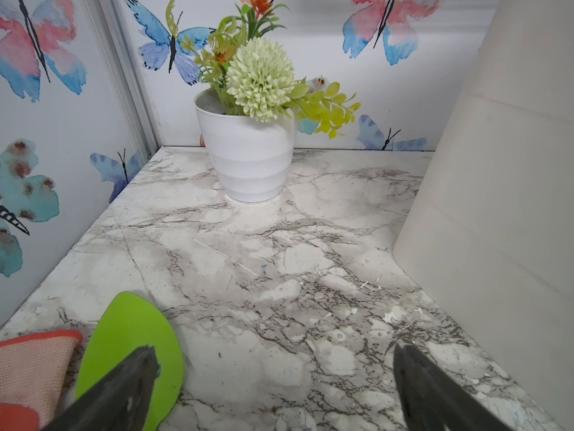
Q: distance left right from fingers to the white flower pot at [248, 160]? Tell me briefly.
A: Maybe 2.3 centimeters left.
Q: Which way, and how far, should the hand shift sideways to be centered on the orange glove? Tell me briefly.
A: Probably 17.8 centimeters left.
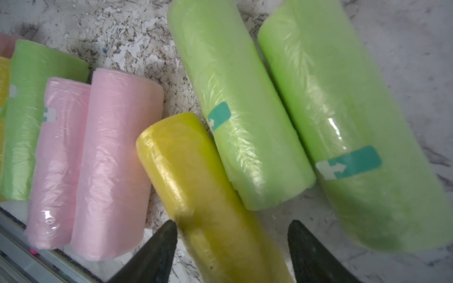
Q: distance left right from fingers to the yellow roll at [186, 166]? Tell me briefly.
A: Maybe 2.5 centimeters left.
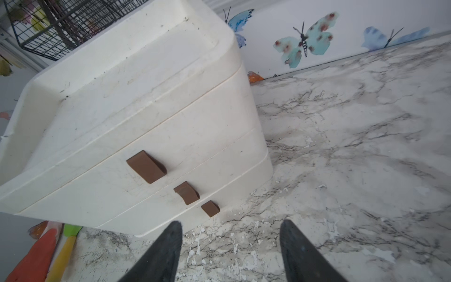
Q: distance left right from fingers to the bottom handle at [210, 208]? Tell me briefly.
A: Maybe 3.0 centimeters left.
